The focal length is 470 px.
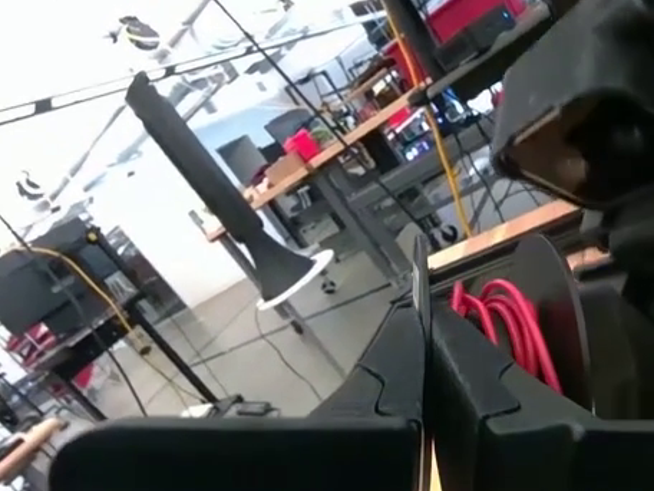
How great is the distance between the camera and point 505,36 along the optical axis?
77.9 cm

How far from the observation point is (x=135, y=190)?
5.59 meters

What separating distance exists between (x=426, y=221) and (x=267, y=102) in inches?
127.48

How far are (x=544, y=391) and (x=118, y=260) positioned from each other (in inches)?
106.75

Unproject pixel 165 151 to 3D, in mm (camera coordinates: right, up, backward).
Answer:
(-612, 361, -1863)

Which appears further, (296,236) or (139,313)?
(296,236)

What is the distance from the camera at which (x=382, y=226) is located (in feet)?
8.71

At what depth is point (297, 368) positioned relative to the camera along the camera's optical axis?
9.602 ft

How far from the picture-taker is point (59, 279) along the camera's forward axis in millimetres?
2423

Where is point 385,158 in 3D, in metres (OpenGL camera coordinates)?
(0.361, 0.532, -2.833)

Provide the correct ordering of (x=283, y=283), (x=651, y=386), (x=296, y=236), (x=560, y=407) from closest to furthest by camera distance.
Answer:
(x=560, y=407) < (x=651, y=386) < (x=283, y=283) < (x=296, y=236)

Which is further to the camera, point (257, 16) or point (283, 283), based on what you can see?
point (257, 16)

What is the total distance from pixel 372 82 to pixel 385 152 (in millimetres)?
639

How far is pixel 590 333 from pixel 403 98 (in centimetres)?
207.9

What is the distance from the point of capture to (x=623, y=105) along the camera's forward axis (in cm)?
10.2

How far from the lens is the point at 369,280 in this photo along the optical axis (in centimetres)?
351.9

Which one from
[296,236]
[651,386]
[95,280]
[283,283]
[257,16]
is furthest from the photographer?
[257,16]

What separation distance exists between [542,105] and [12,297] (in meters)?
2.67

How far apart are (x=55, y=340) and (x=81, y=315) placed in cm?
16.1

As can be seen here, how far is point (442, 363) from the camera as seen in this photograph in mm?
78

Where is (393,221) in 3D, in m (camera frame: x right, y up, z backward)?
(0.398, 0.139, -2.720)

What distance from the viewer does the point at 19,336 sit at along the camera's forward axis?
89.87 inches

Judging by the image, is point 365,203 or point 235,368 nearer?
point 365,203
